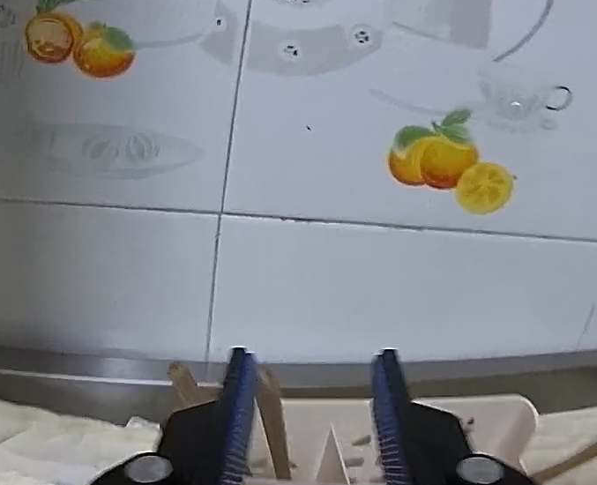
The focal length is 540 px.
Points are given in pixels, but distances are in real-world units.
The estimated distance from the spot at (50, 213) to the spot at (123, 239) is five centimetres.
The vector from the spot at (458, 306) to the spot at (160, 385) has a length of twenty-two centimetres.
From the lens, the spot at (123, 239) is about thirty-two centimetres away.
